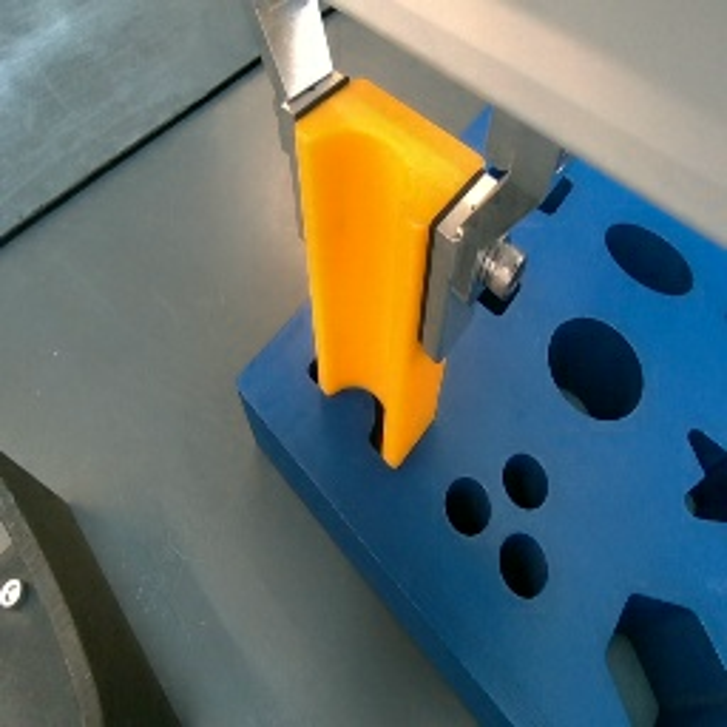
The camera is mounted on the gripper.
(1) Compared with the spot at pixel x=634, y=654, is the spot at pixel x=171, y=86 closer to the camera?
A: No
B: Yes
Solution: A: No
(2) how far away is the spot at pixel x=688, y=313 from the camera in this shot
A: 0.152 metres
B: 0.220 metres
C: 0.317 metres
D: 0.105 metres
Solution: B: 0.220 metres
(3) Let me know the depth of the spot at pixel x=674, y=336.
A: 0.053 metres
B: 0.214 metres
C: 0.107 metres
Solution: B: 0.214 metres
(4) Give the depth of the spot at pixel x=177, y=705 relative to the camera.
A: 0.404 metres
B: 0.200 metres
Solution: B: 0.200 metres
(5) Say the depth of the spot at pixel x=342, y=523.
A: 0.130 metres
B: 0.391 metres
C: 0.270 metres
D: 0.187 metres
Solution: D: 0.187 metres
